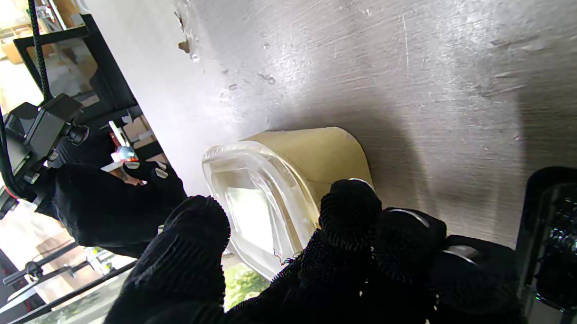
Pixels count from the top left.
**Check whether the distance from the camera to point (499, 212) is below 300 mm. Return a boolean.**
True

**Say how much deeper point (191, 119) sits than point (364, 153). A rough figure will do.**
Approx. 258 mm.

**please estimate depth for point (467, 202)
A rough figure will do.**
Approx. 149 mm.

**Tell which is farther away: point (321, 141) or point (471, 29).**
Point (321, 141).

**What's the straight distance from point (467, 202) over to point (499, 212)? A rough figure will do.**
Approx. 15 mm.

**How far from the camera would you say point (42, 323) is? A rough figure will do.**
Approx. 764 mm.

